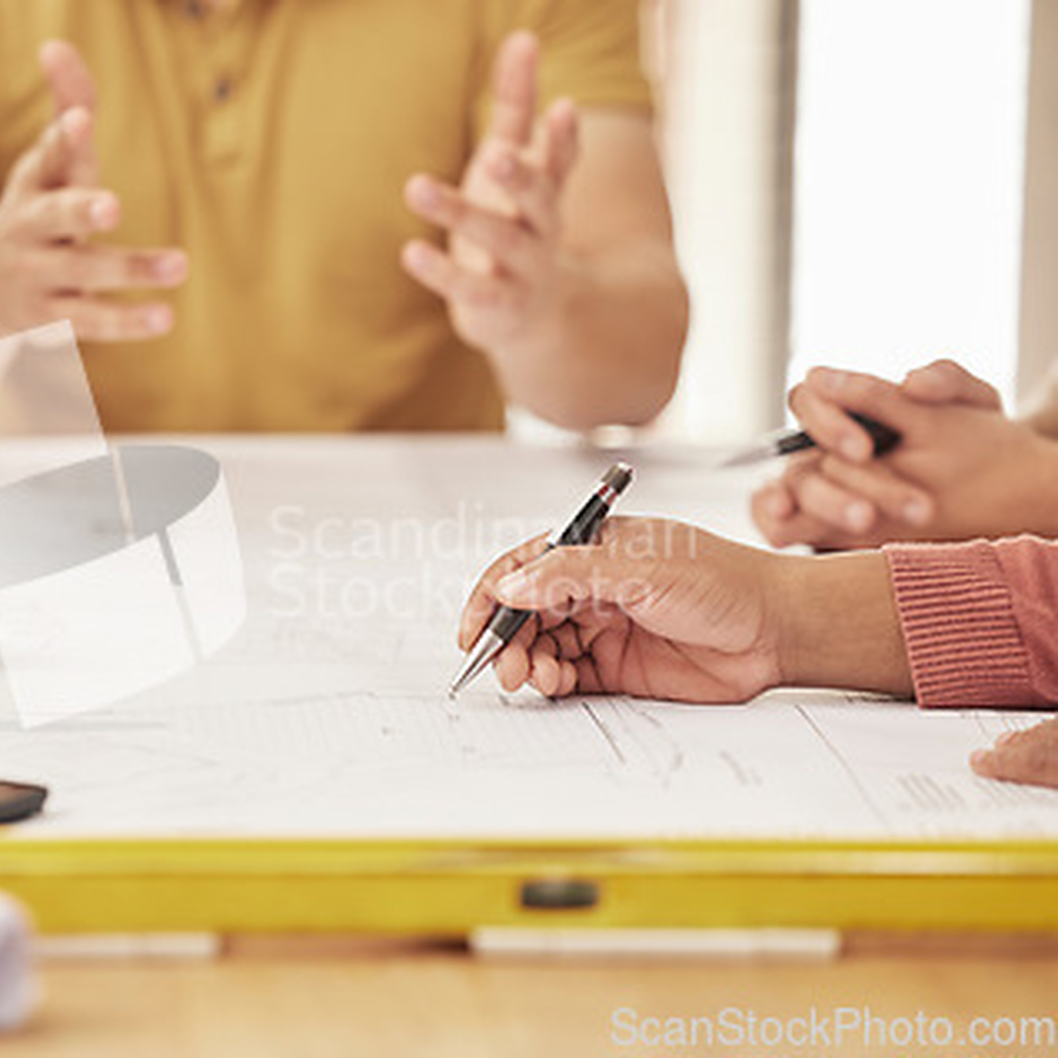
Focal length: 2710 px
[request] please estimate depth for the black pen at [567, 540]
Use inches. Round it.
[reply] about 46 inches
[request] Measure how far point [543, 583] and the black pen at [567, 540] are from each other. Use inches. Round it.
[reply] about 2 inches
[request] Distance of point [850, 387] from the lens (inches)? Round it.
[reply] about 58 inches
[request] Point [630, 573] — depth (inches)? Round it.
[reply] about 44 inches
[request] What's the range from the camera to point [860, 577] (inches)? Round it.
[reply] about 46 inches
[request] From the viewpoint of this shot, is point [543, 583] under 32 inches away? (yes/no)
[reply] no
